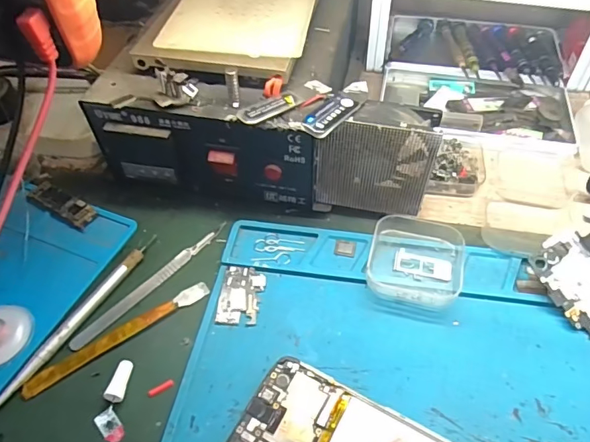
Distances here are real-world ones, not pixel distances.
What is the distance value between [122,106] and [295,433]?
9.07 inches

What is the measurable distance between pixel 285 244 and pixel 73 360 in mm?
155

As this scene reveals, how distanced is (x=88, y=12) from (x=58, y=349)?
19.9 centimetres

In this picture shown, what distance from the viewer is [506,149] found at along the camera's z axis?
0.388 meters

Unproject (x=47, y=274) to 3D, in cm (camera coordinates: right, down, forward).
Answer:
(-16.9, 3.7, 32.2)

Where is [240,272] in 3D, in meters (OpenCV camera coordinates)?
(-0.038, 0.036, 0.323)

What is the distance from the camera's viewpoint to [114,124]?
0.319m

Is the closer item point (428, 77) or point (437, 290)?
point (437, 290)

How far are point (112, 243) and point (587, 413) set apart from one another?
328 millimetres

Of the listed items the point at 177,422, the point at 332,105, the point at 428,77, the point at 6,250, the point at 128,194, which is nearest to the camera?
the point at 177,422

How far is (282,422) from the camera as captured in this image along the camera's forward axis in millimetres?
255

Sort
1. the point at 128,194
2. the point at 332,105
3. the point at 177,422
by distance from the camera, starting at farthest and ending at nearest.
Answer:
the point at 128,194 → the point at 332,105 → the point at 177,422

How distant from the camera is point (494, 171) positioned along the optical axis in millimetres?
378

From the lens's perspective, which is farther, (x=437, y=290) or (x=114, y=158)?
(x=114, y=158)

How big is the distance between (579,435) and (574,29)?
0.396m

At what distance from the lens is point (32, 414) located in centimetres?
27.2

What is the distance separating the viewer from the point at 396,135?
0.297m

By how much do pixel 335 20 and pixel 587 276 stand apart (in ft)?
0.892

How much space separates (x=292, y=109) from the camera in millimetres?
306

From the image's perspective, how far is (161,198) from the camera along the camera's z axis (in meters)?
0.378

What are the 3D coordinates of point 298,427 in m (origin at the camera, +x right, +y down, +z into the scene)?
(0.002, 0.114, 0.253)

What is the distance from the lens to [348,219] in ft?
1.174

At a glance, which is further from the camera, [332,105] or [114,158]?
[114,158]
